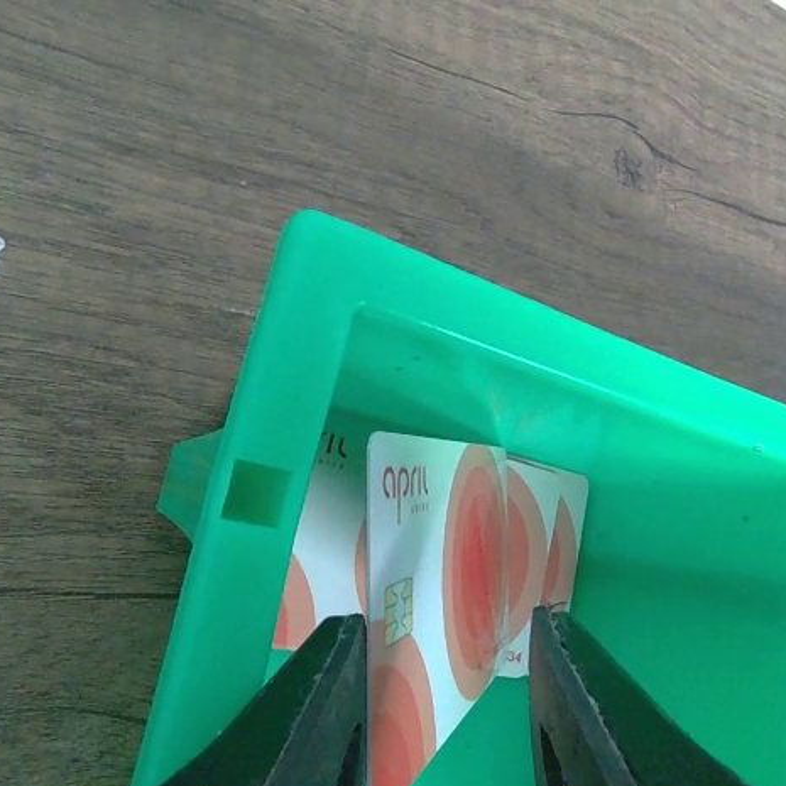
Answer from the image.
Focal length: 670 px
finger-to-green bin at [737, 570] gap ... 3.0 in
